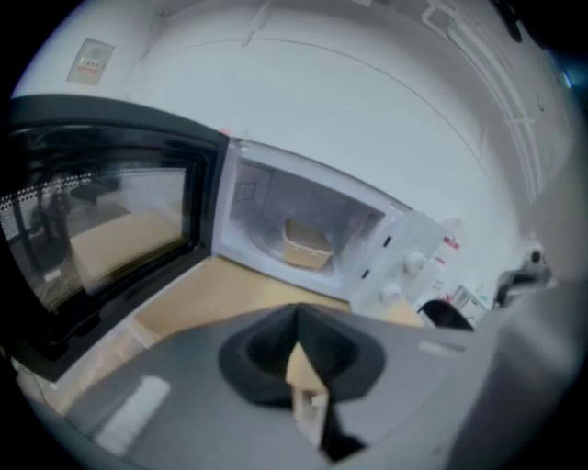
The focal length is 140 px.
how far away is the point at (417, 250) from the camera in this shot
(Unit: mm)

195

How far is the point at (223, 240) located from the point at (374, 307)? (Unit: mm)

344

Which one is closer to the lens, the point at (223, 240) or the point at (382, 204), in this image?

point at (382, 204)

